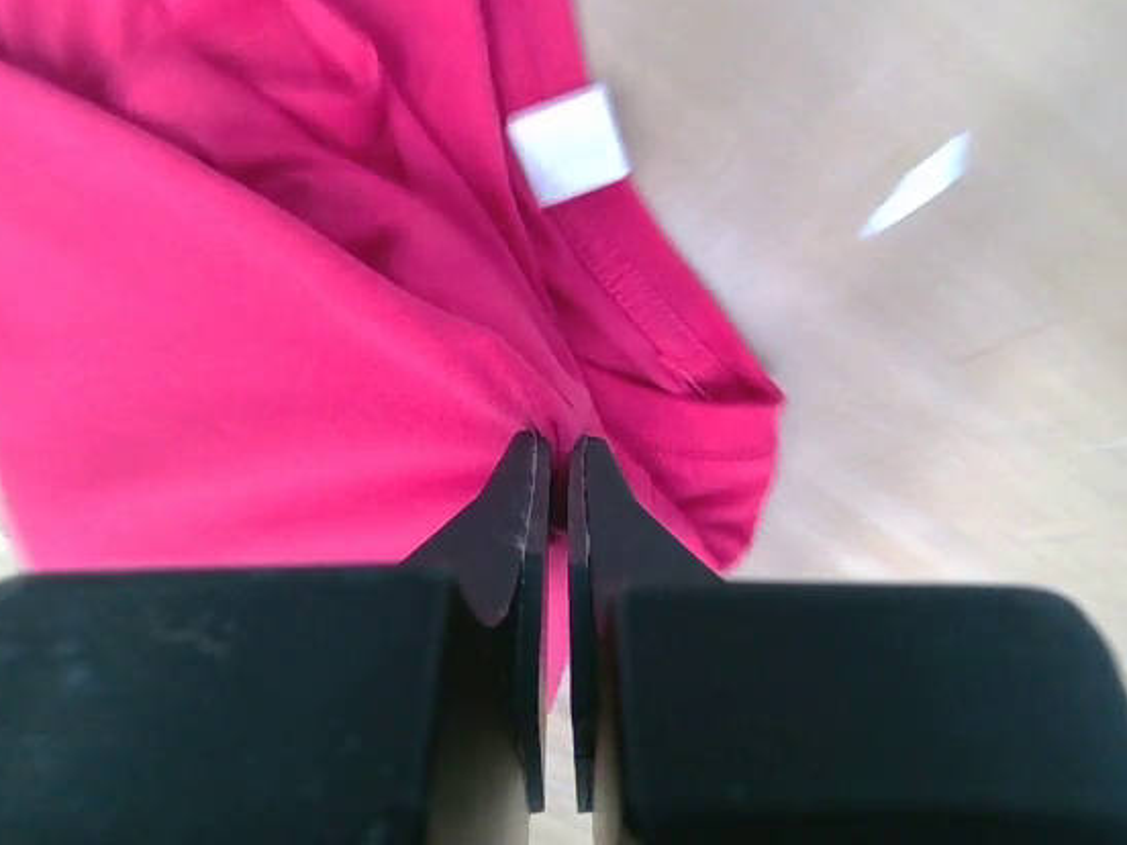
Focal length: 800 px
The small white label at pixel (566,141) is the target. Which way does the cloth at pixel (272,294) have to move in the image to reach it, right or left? right
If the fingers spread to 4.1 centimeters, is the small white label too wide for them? No.
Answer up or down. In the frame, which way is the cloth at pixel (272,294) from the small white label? down
